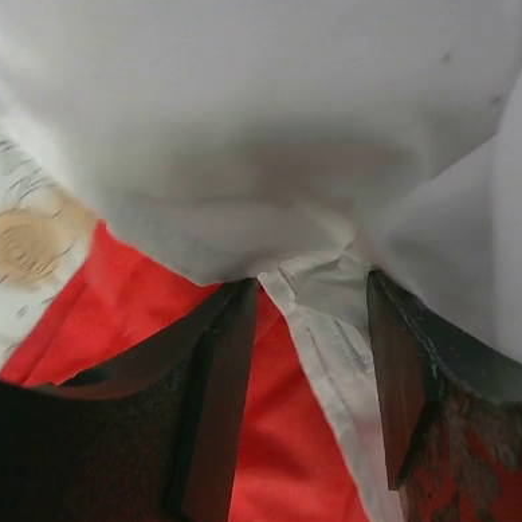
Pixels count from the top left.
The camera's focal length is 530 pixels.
sideways move to the cream garment at (x=273, y=74) (centimeters) ... left by 1.2
fingertip distance (the red cloth at (x=293, y=482)) (centimeters) ... 7.8
